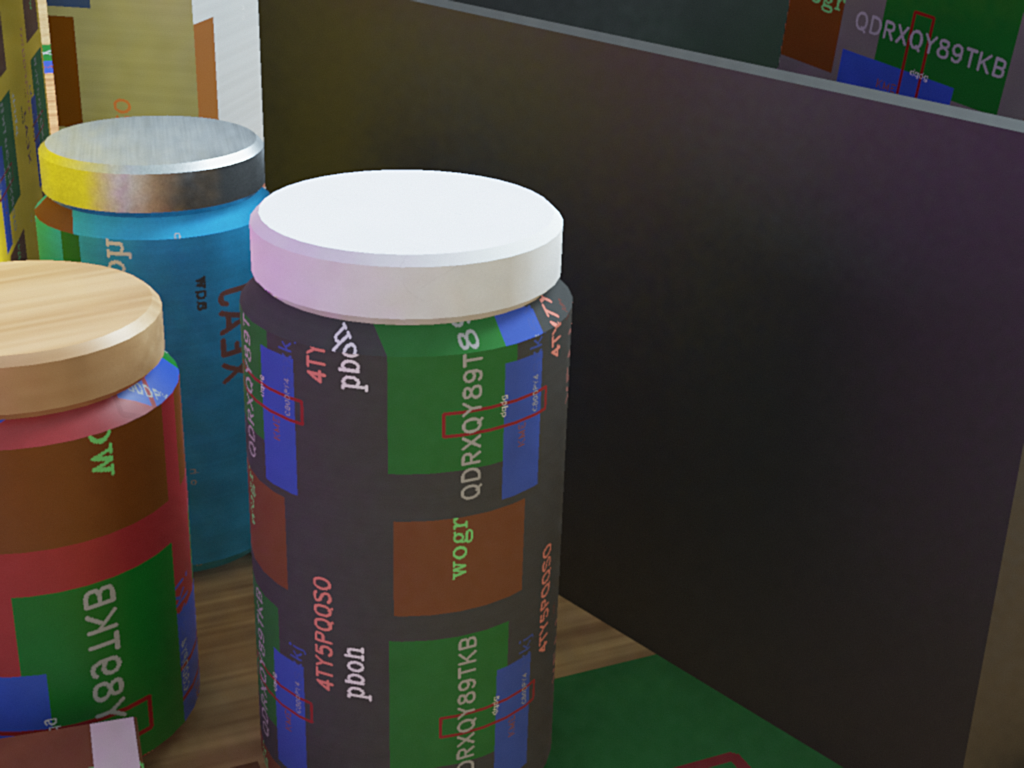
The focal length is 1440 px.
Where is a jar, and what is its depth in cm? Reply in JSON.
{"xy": [405, 469], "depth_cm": 30.0}
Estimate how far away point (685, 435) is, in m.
0.39
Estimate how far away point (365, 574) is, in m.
0.31
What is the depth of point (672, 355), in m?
0.38
